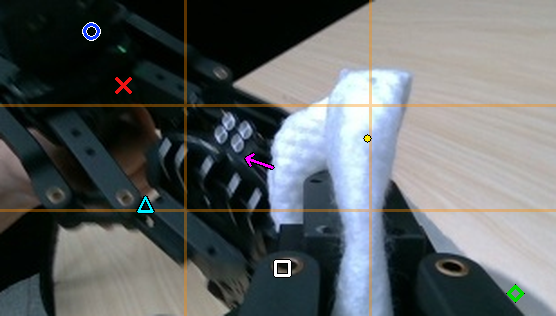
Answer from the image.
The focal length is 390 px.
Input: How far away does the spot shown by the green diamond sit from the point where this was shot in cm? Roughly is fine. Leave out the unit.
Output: 19
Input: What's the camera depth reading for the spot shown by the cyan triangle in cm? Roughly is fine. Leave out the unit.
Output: 14
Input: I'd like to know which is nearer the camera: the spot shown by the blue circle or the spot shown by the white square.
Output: spot shown by the white square
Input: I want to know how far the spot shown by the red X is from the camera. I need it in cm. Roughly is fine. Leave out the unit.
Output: 17
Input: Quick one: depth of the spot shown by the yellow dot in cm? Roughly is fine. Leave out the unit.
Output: 9
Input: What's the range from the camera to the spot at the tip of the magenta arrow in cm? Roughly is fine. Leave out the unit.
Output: 13
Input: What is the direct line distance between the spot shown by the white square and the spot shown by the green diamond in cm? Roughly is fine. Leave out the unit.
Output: 18
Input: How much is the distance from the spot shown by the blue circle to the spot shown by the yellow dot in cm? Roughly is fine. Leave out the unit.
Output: 13
